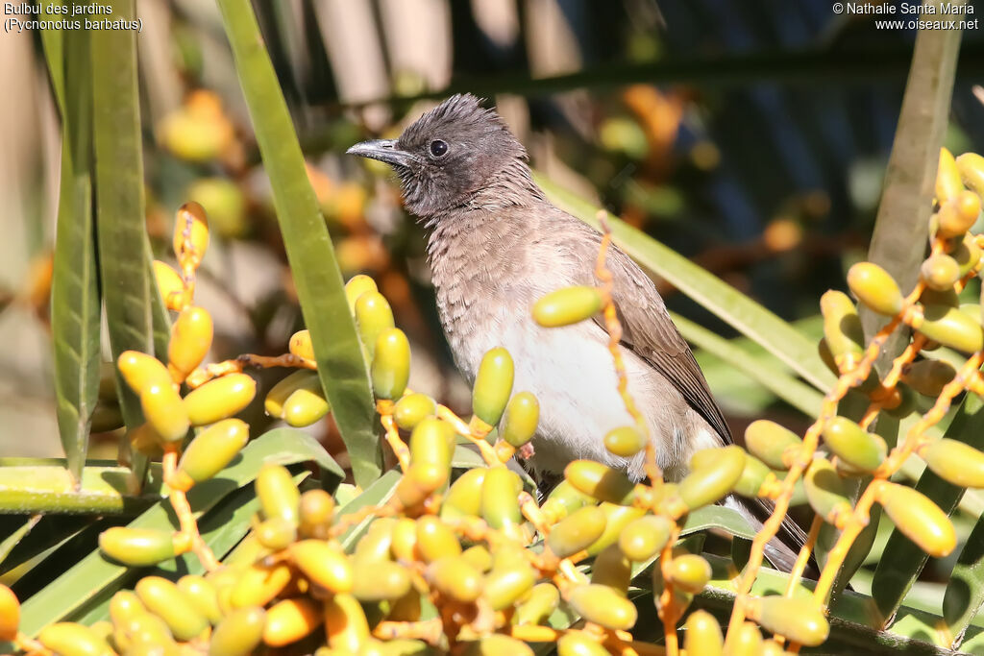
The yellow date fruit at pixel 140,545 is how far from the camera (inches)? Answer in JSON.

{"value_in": 14.2}

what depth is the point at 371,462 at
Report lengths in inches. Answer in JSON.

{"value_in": 16.3}

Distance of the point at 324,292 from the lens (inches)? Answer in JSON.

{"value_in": 15.3}

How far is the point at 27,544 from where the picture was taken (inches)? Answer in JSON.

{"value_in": 15.9}

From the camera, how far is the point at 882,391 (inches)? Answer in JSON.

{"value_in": 14.4}

